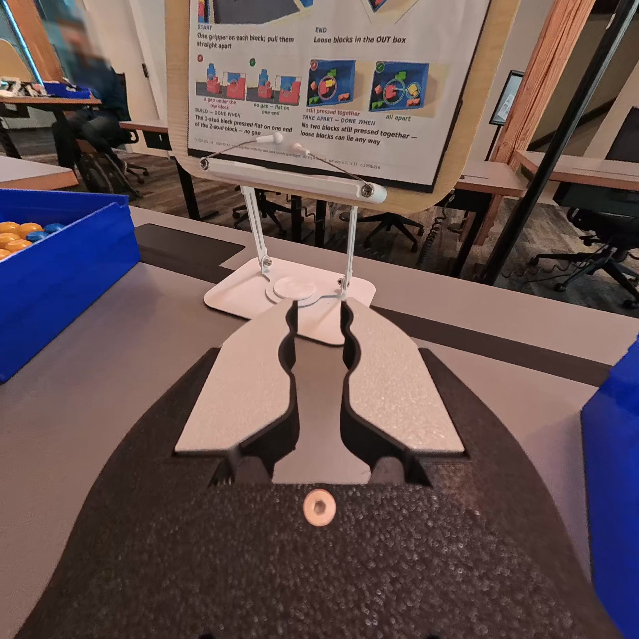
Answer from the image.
Guess how far the spot at x=594, y=550 is from the lens. Give it in metres. Just the number.
Answer:
0.182
So how far is the spot at x=594, y=550 from the spot at x=504, y=433, in metres? Just the number.
Answer:
0.223
Say the depth of the spot at x=146, y=276. Give it in metres. Just the number.
Answer:
0.424
Quick one: depth of the spot at x=237, y=143, in metres? Just the number.
Answer:
0.296
